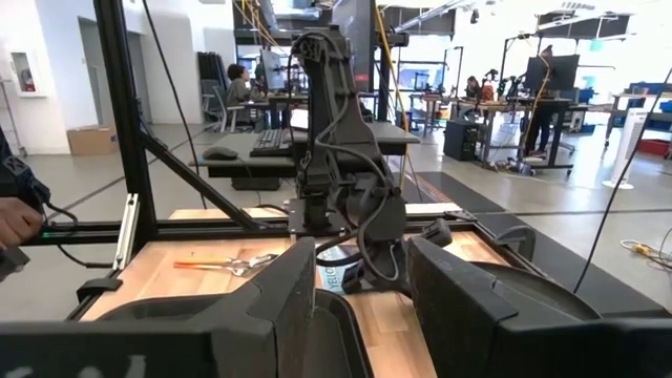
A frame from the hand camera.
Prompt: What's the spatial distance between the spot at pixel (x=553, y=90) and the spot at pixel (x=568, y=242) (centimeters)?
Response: Estimated: 206.8 cm.

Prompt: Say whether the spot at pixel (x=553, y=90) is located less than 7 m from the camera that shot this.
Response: Yes.

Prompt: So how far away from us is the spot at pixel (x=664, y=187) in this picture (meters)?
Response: It's roughly 3.851 m from the lens.

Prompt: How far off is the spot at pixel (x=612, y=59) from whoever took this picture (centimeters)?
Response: Approximately 493.9 cm.

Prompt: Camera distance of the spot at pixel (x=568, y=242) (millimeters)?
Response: The spot at pixel (x=568, y=242) sits about 2511 mm away.

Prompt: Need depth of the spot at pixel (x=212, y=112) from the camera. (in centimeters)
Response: I'd say 505.3 cm.

